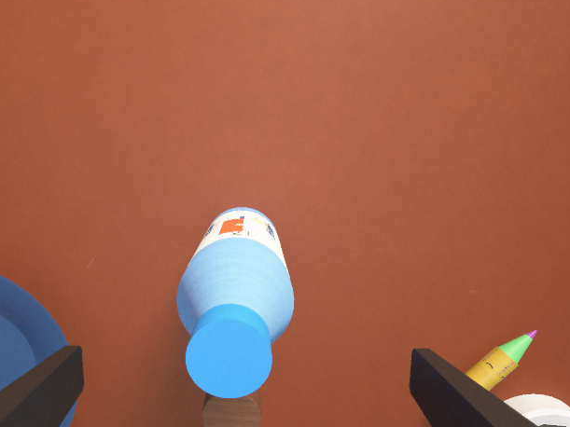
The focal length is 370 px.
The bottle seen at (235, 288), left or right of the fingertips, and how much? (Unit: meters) 0.004 to the left
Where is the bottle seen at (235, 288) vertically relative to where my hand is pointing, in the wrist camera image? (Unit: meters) 0.013 up
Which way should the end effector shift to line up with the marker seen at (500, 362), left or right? right
